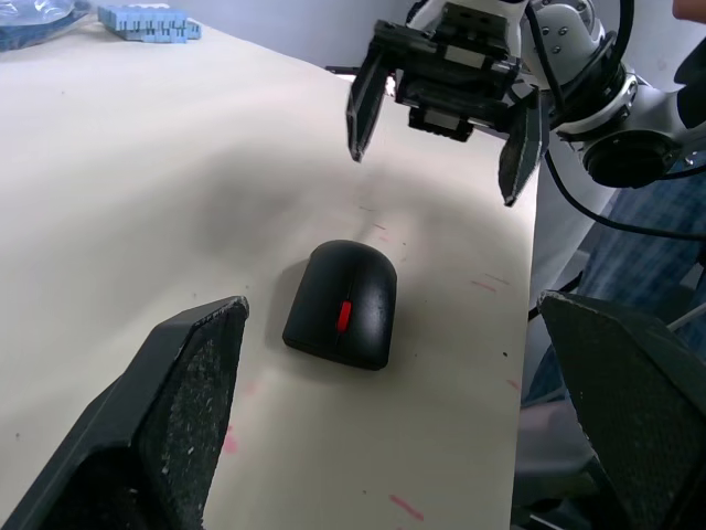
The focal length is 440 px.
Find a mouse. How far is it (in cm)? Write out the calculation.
Pixel: (342, 314)
Opposite edges: (298, 287), (393, 317)
Span in the image = √((393 − 298)² + (317 − 287)²) = 100 px
True span ≈ 5.5 cm
Distance from the camera = focal length × true span / span in the image = 440 × 5.5 / 100 = 24.2 cm
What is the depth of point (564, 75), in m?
0.290
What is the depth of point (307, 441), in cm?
18.5
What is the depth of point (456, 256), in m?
0.335
